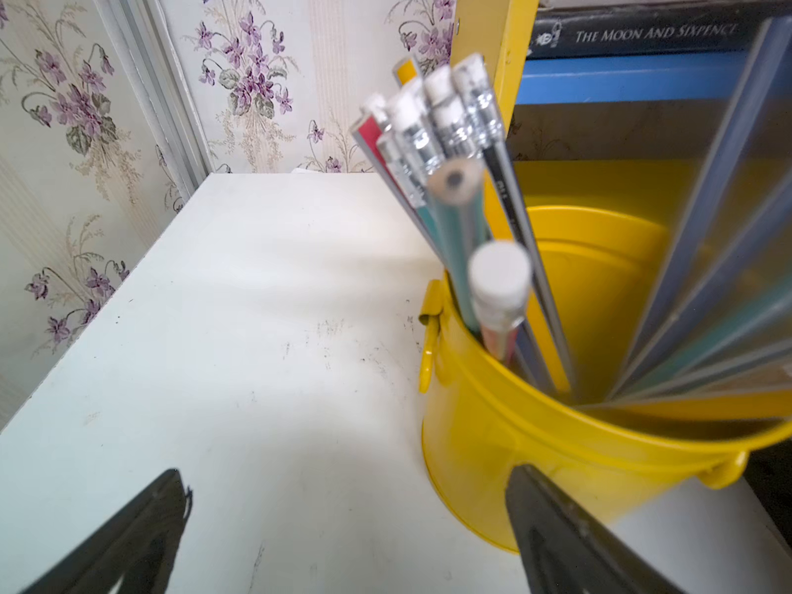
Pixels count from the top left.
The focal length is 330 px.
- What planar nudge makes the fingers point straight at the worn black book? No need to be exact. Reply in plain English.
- 15 centimeters right and 12 centimeters up, roughly.
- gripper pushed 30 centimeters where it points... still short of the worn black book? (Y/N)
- N
